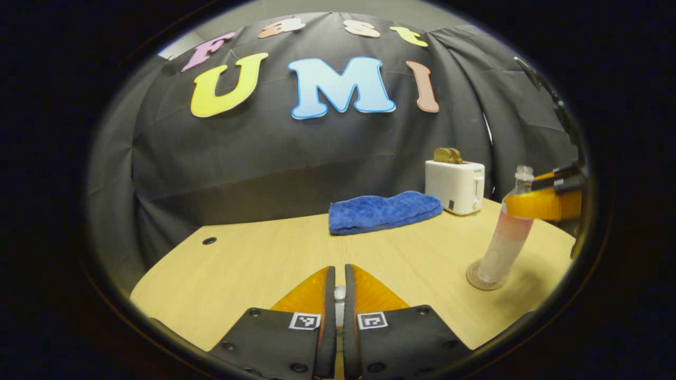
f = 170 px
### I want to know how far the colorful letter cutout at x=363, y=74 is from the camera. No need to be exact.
Looking through the camera, the colorful letter cutout at x=363, y=74 is about 19 inches away.

